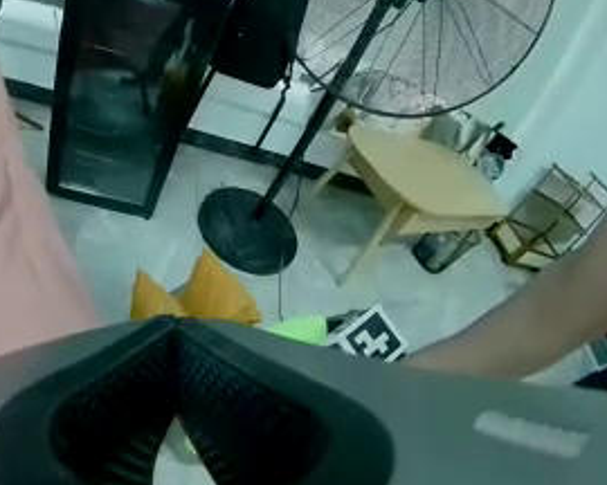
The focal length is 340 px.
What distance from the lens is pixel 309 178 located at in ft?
5.85

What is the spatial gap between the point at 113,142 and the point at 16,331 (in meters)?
0.72

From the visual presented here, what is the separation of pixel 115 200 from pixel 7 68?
82.3 cm

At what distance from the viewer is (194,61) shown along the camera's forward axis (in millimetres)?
706

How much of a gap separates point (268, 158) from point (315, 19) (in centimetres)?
68.9

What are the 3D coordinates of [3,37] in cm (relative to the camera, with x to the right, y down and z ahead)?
(-113.5, -78.8, 80.7)

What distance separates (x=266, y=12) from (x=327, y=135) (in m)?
0.65

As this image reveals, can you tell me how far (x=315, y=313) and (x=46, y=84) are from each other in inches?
56.24

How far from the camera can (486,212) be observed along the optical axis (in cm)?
149.0

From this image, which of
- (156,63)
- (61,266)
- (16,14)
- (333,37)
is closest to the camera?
(61,266)

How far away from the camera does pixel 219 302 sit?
0.68 metres

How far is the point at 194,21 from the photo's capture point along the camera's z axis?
2.069 ft

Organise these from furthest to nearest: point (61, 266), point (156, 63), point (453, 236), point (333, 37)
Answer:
1. point (453, 236)
2. point (333, 37)
3. point (156, 63)
4. point (61, 266)

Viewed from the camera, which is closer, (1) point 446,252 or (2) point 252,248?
(2) point 252,248

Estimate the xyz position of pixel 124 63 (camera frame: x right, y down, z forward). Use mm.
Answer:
(-406, -424, 653)

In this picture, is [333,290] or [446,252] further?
[446,252]

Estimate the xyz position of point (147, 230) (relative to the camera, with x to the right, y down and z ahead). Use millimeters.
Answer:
(-508, -26, 1055)

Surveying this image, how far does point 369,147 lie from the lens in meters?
1.29

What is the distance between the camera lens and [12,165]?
0.878ft

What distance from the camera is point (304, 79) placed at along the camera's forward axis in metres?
1.45

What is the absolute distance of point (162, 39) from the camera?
25.16 inches

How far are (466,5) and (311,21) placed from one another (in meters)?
0.81

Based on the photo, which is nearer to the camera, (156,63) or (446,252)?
(156,63)
